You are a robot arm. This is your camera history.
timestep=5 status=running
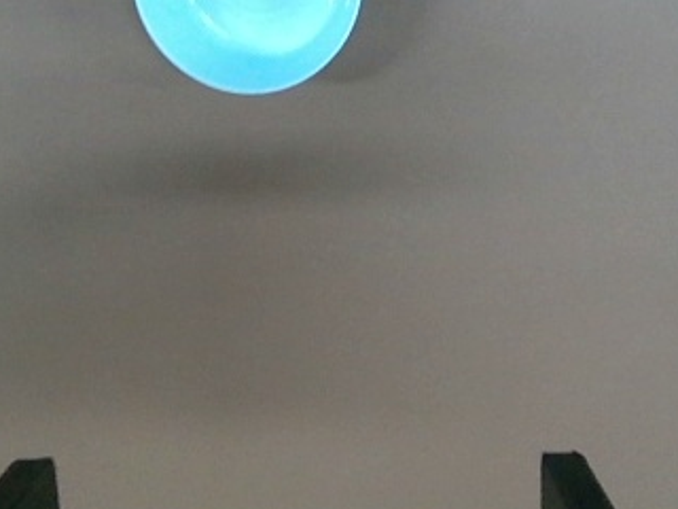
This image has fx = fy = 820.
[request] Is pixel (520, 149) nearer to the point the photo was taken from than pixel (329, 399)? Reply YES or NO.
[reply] YES
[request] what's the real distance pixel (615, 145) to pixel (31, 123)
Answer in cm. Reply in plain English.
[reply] It's about 35.3 centimetres.
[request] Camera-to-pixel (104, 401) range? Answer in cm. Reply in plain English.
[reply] Roughly 57.8 centimetres from the viewpoint.
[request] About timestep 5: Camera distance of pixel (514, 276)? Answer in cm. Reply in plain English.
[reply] Maybe 51.5 centimetres.
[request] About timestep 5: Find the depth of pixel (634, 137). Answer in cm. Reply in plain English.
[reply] It's roughly 47.2 centimetres from the lens.
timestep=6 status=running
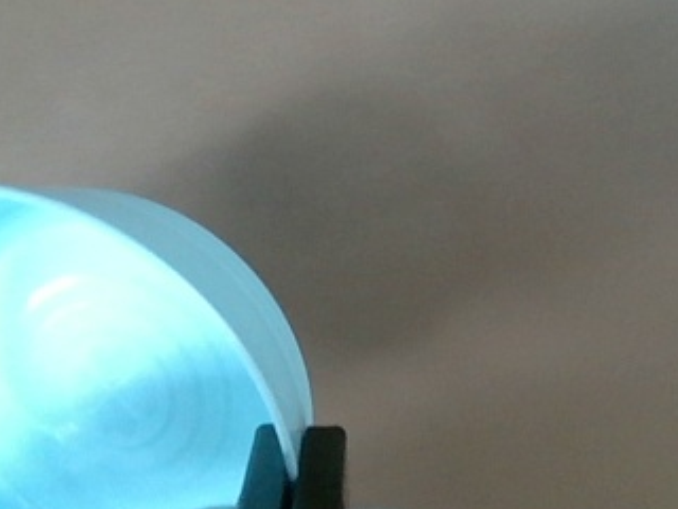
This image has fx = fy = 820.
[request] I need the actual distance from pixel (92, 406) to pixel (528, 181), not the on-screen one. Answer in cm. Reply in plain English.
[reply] Around 22.4 centimetres.
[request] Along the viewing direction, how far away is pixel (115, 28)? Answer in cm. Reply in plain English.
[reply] Roughly 39.8 centimetres from the viewpoint.
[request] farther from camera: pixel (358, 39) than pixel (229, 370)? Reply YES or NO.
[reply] YES
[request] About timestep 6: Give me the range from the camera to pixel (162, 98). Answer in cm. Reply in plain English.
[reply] Close to 40.3 centimetres.
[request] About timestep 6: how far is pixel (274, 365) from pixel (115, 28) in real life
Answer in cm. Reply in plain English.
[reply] It's about 29.0 centimetres.
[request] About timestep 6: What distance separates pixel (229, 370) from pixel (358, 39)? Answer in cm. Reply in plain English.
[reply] Somewhere around 21.0 centimetres.
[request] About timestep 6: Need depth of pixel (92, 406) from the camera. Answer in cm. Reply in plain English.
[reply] Looks like 21.1 centimetres.
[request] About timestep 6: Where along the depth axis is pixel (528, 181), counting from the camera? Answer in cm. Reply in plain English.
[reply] About 36.5 centimetres.
